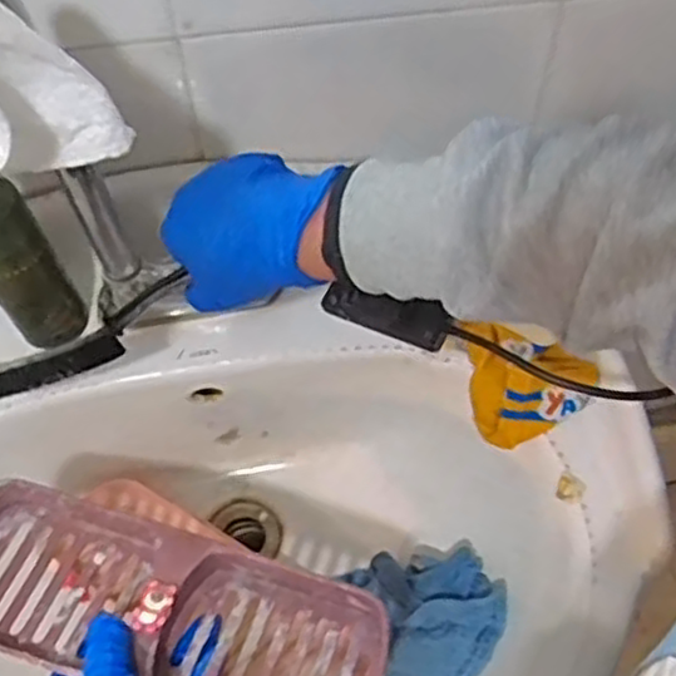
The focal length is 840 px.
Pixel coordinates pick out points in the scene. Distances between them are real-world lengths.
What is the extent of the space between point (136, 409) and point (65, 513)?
0.117 metres

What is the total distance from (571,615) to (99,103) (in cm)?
39.6

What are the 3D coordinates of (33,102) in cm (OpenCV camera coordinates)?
(-12.4, -9.7, 35.5)

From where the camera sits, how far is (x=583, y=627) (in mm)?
503

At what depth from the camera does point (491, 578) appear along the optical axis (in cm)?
59.2

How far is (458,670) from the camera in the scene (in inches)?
21.45

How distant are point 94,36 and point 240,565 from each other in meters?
0.320

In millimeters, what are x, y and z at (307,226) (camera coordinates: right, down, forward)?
(-13, -54, 408)

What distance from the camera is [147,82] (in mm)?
532

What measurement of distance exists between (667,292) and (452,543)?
37.4 cm

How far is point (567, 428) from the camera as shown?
0.556 m

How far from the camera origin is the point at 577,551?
0.526 m

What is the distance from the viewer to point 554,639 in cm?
51.5

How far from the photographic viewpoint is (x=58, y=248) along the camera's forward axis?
2.056ft

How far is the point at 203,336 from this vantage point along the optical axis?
59.6 centimetres

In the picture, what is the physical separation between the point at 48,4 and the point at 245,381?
273 millimetres

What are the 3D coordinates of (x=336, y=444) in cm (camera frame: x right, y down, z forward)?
(0.1, 8.7, 68.6)
